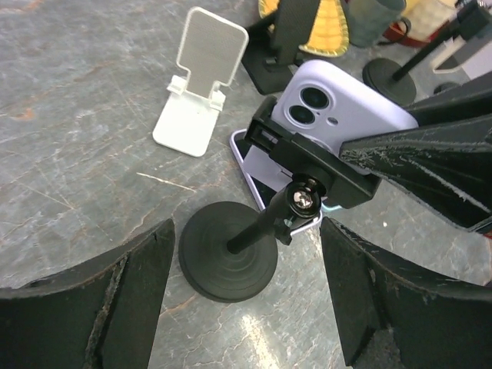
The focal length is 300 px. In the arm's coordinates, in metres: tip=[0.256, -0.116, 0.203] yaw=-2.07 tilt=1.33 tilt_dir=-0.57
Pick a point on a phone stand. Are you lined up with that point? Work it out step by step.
Phone stand: at (229, 261)
Spot straight below the gripper: (195, 276)
Gap right in the image ≈ 0.035 m
Gap up in the image ≈ 0.017 m
Image right, in the arm's axes = (cos(yaw), sin(yaw)) = (cos(-2.07), sin(-2.07)) = (-0.479, -0.878)
Image up, in the arm's axes = (-sin(yaw), cos(yaw)) = (0.878, -0.479)
Move = gap right · image right + gap up · image up = 0.035 · (-0.479, -0.878) + 0.017 · (0.878, -0.479) = (-0.002, -0.039) m
Target = tip + move = (0.256, -0.116) + (-0.002, -0.039) = (0.254, -0.155) m
Length of the move = √((-0.002)² + (-0.039)²) = 0.039 m
Lined up (within 0.02 m)? 0.039 ≥ 0.02, so no
